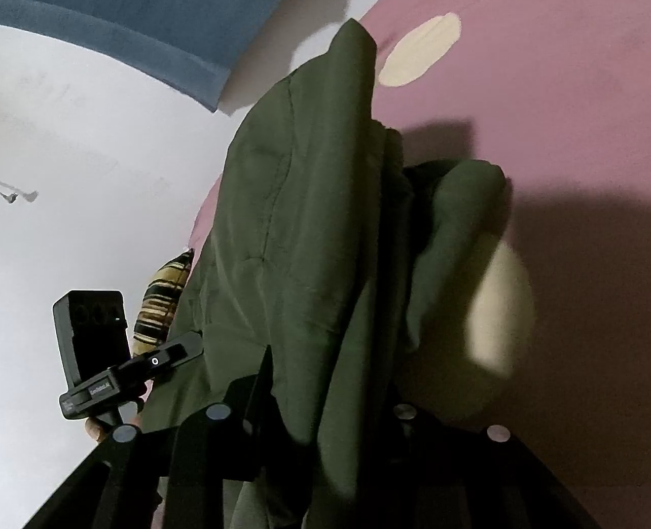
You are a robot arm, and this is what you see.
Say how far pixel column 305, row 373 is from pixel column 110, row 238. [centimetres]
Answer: 129.1 centimetres
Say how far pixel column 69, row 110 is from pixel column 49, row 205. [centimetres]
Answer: 39.9 centimetres
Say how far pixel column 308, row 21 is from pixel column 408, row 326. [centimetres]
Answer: 63.0 centimetres
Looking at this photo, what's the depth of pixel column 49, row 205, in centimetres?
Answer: 88.7 centimetres
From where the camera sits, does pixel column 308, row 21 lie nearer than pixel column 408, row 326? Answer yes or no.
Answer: no
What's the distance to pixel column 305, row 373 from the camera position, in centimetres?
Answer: 8.5 centimetres
